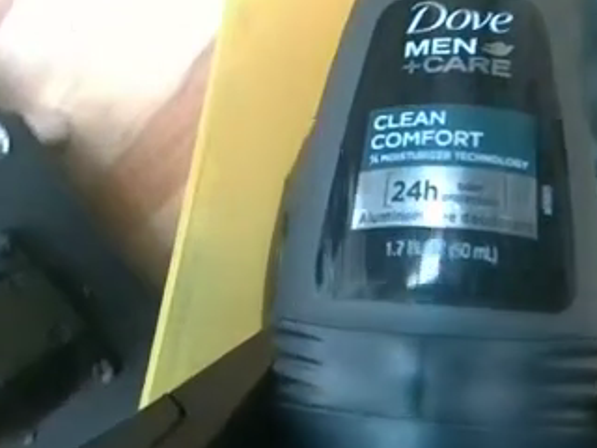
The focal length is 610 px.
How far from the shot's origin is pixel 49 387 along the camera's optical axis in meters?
0.20

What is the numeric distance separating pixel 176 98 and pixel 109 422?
0.12 meters

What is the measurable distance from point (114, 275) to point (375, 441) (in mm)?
160

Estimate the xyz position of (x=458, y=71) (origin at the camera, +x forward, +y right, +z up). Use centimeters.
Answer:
(8.1, 2.2, 2.1)

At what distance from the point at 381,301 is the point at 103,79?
17.6 cm

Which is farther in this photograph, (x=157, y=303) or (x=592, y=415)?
(x=157, y=303)

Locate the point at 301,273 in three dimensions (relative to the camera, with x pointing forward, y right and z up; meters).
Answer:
(0.082, 0.001, -0.007)

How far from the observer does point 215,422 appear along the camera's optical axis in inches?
2.64

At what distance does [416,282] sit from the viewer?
0.07 meters

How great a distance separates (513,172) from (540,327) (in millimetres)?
20

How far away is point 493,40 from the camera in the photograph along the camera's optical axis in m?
0.08

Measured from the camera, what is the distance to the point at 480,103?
0.08m

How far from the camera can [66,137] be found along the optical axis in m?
0.23

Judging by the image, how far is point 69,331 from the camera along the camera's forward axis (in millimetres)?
208

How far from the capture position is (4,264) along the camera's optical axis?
0.22 metres

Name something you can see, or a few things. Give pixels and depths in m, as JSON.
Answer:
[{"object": "dark grey Dove stick", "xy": [441, 161], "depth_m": 0.077}]

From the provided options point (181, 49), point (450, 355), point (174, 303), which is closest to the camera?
point (450, 355)

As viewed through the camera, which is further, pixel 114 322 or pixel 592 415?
pixel 114 322
